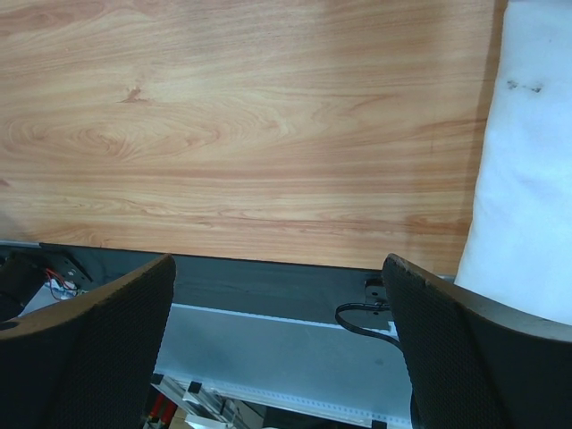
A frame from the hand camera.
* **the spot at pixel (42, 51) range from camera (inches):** 10
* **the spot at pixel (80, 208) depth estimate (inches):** 16
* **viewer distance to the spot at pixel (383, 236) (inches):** 12
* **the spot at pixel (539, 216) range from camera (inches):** 8
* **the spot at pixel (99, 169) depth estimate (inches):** 13
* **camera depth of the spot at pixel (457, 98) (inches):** 8
